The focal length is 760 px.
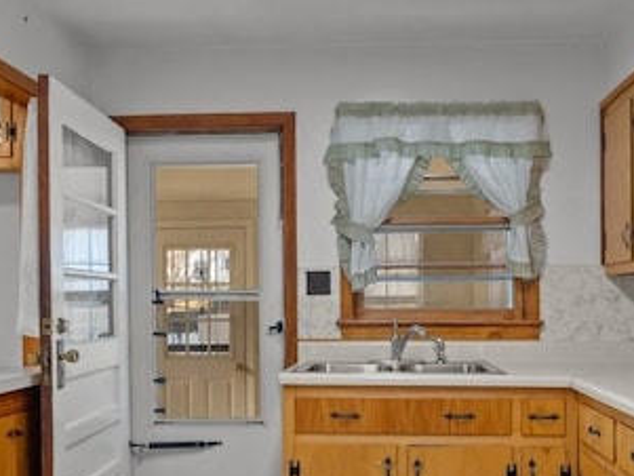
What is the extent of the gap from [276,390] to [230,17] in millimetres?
1669

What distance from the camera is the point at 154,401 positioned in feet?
11.9

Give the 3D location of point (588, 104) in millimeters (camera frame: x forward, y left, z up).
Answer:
(3485, -1239, 602)

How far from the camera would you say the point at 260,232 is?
3.64 m

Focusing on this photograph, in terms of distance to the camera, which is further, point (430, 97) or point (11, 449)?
point (430, 97)

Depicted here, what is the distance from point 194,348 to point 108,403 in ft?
1.80

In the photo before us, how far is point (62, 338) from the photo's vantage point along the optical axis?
2749 mm

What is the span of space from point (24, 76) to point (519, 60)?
2.10m

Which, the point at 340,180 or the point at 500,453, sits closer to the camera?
the point at 500,453

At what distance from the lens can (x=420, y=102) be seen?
3.52 m

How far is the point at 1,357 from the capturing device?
3.41 metres

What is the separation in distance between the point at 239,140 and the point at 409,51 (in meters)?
0.90

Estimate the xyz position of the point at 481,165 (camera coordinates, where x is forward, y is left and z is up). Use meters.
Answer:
(3.44, -0.74, 0.32)

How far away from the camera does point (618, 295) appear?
3373 mm

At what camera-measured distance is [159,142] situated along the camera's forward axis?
373 centimetres

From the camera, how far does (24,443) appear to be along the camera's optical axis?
2.77 metres

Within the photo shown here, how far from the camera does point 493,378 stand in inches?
109

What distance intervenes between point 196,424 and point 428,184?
1.58 metres

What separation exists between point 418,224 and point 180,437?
152 centimetres

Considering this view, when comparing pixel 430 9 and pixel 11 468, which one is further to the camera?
pixel 430 9

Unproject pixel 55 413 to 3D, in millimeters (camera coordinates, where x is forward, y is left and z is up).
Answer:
(2702, 930, -631)
